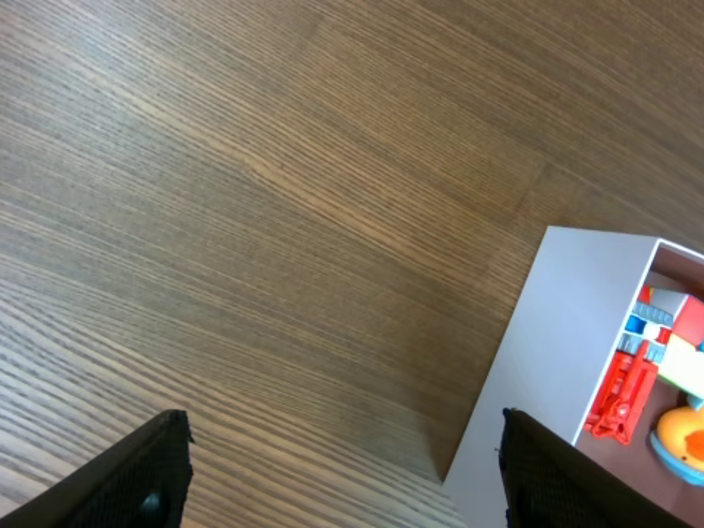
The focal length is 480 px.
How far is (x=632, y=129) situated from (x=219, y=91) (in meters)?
0.263

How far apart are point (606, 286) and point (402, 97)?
0.154 m

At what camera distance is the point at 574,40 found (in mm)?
298

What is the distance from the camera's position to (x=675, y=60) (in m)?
0.312

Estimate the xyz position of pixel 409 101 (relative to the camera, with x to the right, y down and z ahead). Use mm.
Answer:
(34, -97, 284)

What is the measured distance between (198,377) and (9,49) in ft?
0.669

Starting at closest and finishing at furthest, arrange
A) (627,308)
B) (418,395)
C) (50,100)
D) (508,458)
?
(508,458) → (627,308) → (50,100) → (418,395)

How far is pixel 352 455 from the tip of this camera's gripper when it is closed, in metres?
0.231

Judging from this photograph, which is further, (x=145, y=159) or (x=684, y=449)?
(x=684, y=449)

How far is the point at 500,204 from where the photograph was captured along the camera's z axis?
30.3 cm

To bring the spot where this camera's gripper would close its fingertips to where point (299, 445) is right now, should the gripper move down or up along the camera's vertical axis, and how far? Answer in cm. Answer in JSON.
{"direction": "down", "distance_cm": 8.1}

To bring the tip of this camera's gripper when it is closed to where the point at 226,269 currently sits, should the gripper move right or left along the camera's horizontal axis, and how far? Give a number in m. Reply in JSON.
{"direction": "left", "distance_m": 0.072}

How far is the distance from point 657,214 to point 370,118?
0.209 metres

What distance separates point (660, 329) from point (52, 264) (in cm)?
33.1

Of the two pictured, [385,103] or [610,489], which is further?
[385,103]

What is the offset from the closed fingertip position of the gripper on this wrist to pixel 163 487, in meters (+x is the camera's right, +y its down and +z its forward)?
(-0.031, 0.005, -0.013)

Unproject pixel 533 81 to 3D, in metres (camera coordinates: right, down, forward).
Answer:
(0.113, -0.114, 0.296)

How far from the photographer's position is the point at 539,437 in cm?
7.9

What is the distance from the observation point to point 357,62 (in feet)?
0.906

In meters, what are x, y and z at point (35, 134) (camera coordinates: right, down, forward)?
(-0.169, -0.070, 0.252)

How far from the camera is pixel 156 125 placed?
26.2 centimetres

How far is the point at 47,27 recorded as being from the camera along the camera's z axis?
247 mm

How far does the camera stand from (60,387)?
271 millimetres

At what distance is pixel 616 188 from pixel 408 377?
0.611ft

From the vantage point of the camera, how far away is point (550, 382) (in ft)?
0.840

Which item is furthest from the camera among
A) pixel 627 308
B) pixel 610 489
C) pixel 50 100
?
pixel 50 100

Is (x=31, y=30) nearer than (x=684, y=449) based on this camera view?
Yes
